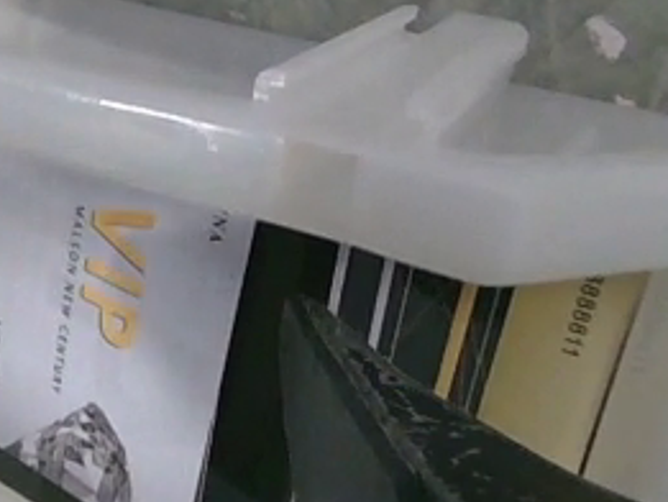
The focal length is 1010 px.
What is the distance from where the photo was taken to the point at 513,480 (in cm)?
8.6

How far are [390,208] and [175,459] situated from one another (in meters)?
0.099

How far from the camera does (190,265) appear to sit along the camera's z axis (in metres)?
0.160

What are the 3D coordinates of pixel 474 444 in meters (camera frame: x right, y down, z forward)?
(0.012, 0.018, 0.096)

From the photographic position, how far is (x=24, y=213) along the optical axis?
0.171 metres

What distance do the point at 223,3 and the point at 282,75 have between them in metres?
0.083

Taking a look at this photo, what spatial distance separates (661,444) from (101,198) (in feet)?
0.294

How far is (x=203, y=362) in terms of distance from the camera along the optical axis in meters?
0.166

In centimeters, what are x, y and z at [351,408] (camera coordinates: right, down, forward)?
(0.2, 1.6, 10.8)

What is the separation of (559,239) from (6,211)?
0.368 feet

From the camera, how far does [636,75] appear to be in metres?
0.156

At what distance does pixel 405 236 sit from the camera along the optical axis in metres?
0.091

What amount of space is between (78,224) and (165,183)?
0.073m

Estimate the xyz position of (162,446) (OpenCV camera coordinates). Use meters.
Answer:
(-0.030, 0.034, 0.176)

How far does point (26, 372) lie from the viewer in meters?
0.184

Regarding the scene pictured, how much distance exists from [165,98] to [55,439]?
0.362 feet

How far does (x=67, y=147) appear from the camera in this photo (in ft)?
0.328

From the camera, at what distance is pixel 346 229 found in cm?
9.3
